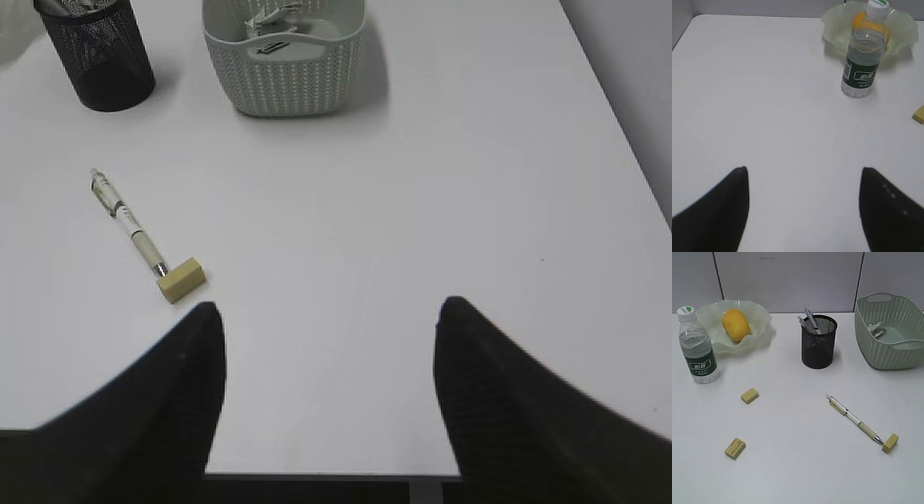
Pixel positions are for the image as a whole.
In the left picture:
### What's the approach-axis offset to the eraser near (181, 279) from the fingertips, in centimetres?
Approximately 22.6 cm.

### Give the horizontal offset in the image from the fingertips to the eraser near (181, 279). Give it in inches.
Roughly 4.1 in to the left for the eraser near (181, 279).

